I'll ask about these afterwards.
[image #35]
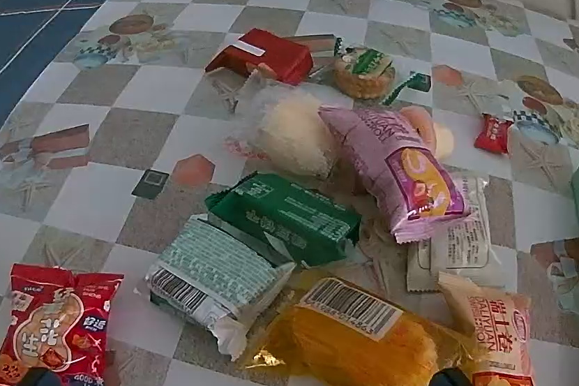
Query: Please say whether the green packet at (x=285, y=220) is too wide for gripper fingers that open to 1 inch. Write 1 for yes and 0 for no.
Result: 1
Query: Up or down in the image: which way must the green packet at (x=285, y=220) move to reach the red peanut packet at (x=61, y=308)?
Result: down
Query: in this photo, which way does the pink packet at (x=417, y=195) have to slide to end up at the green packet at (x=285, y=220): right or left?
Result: left
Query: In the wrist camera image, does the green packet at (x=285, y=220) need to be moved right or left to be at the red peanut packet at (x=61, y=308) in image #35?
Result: left
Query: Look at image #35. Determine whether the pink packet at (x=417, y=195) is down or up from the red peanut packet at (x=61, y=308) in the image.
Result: up
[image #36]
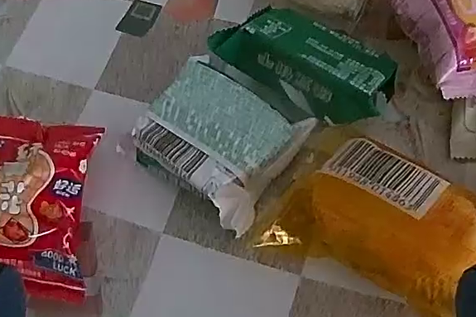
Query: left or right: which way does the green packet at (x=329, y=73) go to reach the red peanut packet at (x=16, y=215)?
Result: left
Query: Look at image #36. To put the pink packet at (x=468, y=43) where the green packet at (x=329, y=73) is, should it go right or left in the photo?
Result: left
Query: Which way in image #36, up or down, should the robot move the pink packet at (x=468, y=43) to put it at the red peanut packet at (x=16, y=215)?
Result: down
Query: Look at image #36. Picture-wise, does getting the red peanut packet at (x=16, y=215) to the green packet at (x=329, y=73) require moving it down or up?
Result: up
